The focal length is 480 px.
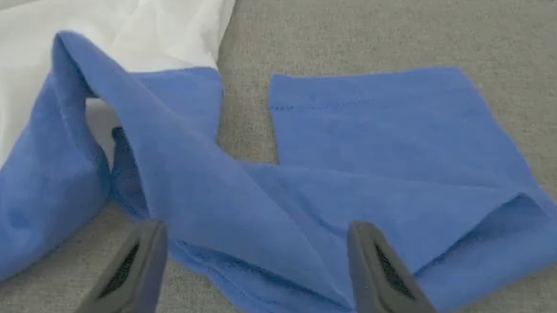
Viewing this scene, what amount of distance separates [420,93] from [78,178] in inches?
6.44

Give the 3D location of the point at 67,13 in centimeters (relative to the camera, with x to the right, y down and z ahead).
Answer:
(-12.5, -8.4, 27.7)

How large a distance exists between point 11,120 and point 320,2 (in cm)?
20.1

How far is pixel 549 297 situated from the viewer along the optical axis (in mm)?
171

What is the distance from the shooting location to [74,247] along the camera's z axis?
0.178 meters

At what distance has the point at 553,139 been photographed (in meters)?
0.228

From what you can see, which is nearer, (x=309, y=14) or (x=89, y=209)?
(x=89, y=209)

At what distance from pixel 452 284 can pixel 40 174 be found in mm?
146

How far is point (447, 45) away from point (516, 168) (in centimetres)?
9.9

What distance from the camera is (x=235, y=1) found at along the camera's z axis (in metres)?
0.291

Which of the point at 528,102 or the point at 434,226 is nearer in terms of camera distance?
the point at 434,226

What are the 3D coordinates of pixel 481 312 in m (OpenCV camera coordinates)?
(0.071, 0.055, 0.166)

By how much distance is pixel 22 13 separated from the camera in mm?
271

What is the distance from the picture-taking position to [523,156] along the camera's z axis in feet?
0.715

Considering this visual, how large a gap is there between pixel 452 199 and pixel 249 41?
0.496ft

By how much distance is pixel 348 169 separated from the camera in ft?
0.658

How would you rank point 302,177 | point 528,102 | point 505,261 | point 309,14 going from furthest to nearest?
point 309,14, point 528,102, point 302,177, point 505,261

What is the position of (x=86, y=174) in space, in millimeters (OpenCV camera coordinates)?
(-68, 7, 165)

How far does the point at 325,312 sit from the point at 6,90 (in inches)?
6.65

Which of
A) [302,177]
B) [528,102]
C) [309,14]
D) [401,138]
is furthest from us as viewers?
[309,14]

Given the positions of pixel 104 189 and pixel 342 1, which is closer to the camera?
pixel 104 189

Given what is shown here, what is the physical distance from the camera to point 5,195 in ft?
0.520

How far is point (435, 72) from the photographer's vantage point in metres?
0.251
